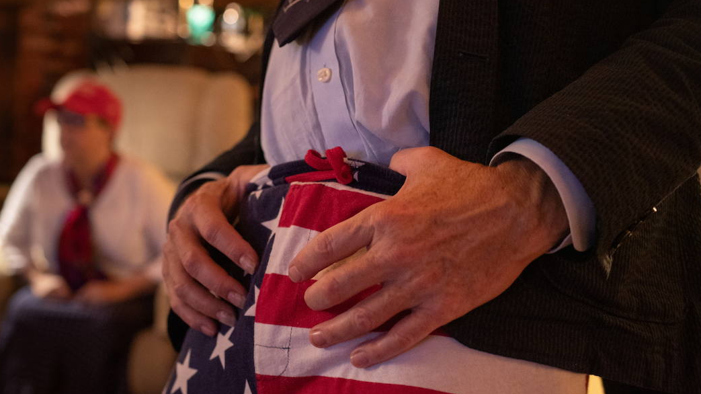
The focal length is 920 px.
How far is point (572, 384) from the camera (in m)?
0.998
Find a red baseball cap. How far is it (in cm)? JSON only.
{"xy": [87, 103], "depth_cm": 276.7}
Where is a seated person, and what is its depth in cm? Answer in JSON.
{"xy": [75, 280], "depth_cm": 269.1}
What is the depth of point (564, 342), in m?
0.993
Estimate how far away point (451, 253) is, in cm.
97.9
